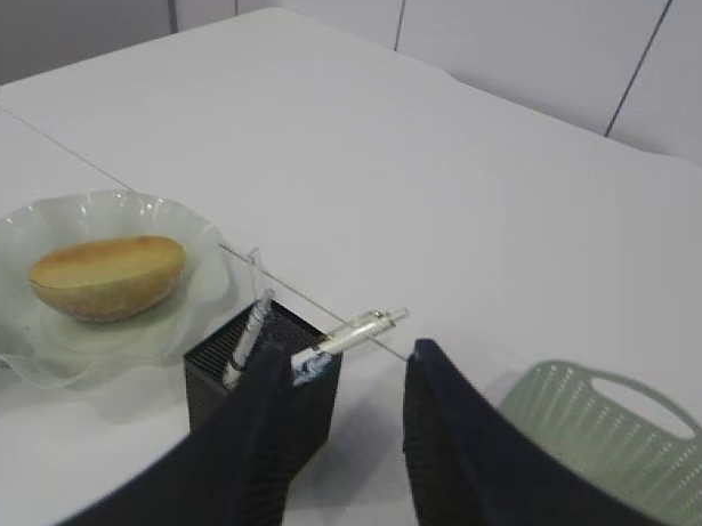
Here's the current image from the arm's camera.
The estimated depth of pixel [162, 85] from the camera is 0.833 metres.
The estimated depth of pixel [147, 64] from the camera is 0.876 metres.
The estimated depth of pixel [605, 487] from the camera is 0.428 metres.
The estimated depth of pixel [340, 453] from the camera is 0.428 metres.
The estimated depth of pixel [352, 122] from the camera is 0.813 metres.
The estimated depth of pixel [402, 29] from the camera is 0.999 metres.
